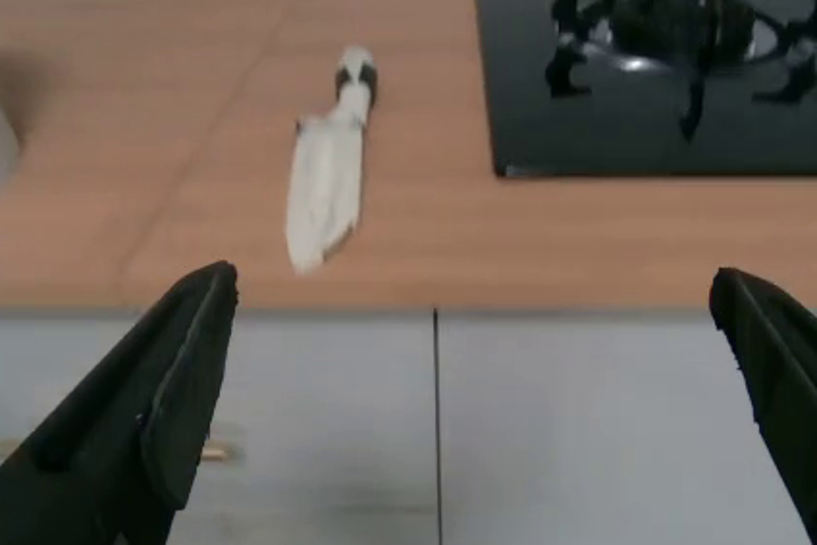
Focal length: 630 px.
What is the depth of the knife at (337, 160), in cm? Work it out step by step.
Physical size ≈ 4.2 cm
Endpoints: (294, 155), (363, 164)
Size in the image = √((363 - 294)² + (164 - 155)²) = 70 px
Distance = focal length × physical size / size in the image = 630 × 4.2 / 70 = 37.8 cm
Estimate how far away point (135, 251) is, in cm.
34.4
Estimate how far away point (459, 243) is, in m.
0.335
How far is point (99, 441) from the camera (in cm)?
8.1
